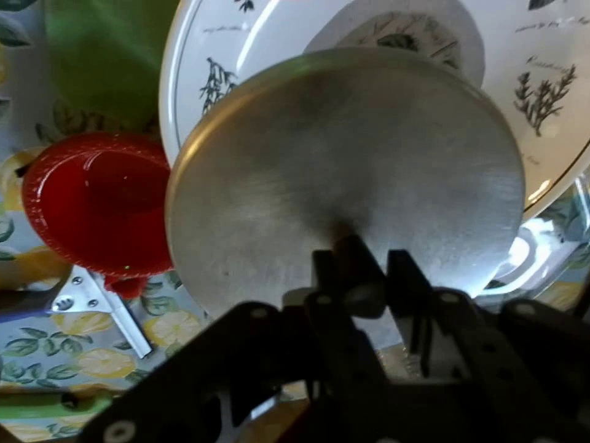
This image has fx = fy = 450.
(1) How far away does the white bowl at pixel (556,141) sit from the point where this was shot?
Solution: 37.0 cm
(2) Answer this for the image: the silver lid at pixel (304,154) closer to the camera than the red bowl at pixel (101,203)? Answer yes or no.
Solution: yes
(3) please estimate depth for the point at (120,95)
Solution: 34.4 cm
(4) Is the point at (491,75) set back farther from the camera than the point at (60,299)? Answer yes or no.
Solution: no
